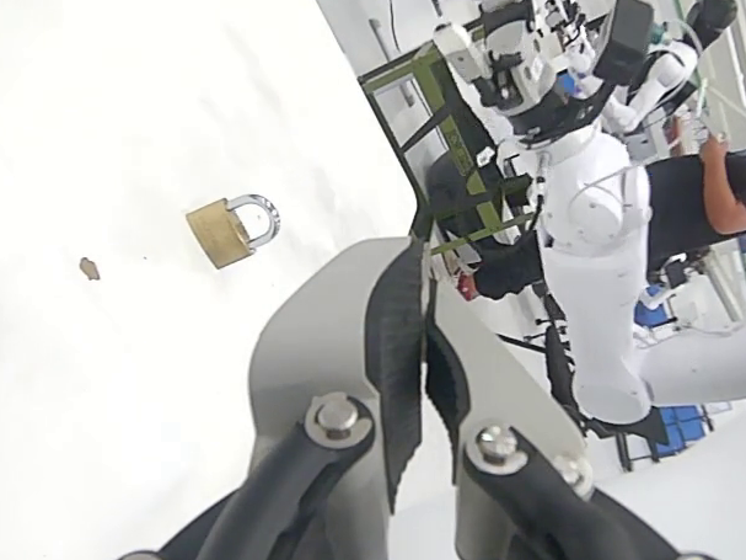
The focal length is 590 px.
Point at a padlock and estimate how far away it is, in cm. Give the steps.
Location: (232, 228)
Opposite edges: (224, 198), (251, 255)
Size in pixels = √((251 − 224)² + (255 − 198)²) = 63 px
Physical size ≈ 4.3 cm
Depth = focal length × physical size / size in pixels = 590 × 4.3 / 63 = 40.3 cm
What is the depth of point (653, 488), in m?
0.466
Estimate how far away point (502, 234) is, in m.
2.240
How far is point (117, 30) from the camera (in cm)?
40.4
